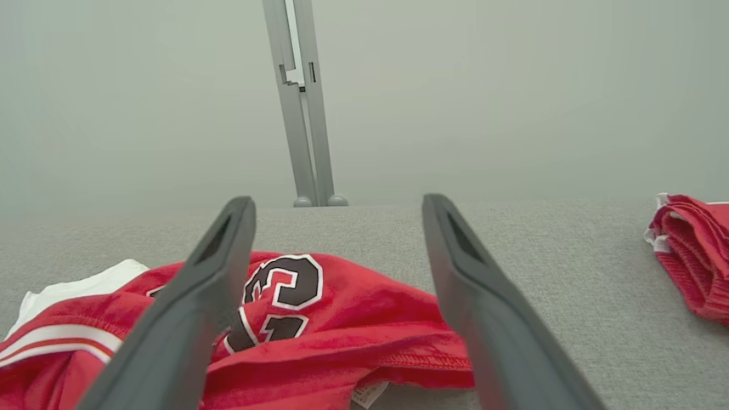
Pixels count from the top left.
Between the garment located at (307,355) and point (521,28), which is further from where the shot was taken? point (521,28)
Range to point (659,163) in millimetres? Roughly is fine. approximately 753 mm
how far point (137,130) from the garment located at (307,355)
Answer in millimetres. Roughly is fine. approximately 749 mm
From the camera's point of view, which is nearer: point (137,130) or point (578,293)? point (578,293)
